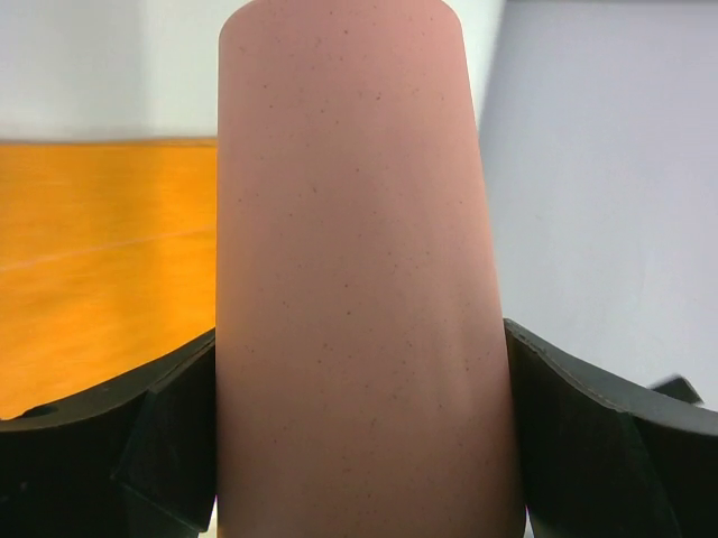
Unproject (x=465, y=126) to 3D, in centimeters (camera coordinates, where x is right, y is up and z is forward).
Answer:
(2.4, 3.5, 10.6)

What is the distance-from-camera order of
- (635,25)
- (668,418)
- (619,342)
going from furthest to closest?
(619,342) > (635,25) > (668,418)

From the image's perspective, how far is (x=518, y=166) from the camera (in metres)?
0.74

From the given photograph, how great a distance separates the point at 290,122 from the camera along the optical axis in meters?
0.09

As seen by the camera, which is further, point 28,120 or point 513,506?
point 28,120

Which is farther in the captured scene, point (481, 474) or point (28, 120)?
point (28, 120)

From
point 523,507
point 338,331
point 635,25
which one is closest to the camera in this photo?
point 338,331

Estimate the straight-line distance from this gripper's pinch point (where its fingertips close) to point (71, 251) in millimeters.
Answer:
146

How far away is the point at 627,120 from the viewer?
64.7 cm

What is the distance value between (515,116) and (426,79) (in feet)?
2.27

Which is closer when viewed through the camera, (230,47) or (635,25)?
(230,47)

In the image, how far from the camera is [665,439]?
5.9 cm

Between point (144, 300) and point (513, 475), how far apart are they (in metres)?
0.21

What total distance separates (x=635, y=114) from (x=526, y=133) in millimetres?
155

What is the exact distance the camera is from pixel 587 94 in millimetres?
662

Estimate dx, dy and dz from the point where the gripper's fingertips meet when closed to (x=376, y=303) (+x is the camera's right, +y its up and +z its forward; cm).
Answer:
(0.1, 1.3, -6.3)

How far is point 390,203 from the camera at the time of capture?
0.297 feet

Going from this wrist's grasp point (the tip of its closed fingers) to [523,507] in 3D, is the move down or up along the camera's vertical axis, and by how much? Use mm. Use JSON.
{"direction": "down", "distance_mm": 39}

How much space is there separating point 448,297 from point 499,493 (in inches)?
1.73

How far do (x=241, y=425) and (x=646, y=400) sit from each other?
0.08 metres

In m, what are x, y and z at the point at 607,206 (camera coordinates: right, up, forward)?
(0.387, 0.100, 0.693)

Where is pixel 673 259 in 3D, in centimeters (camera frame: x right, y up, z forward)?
(47.5, 1.6, 66.7)

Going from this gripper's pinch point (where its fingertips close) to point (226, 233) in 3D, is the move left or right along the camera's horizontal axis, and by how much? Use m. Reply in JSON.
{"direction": "left", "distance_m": 0.033}

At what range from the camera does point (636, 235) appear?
2.247 feet

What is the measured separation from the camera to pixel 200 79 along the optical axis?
0.23m

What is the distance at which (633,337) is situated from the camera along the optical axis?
2.389 feet

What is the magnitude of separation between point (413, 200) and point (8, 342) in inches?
7.58
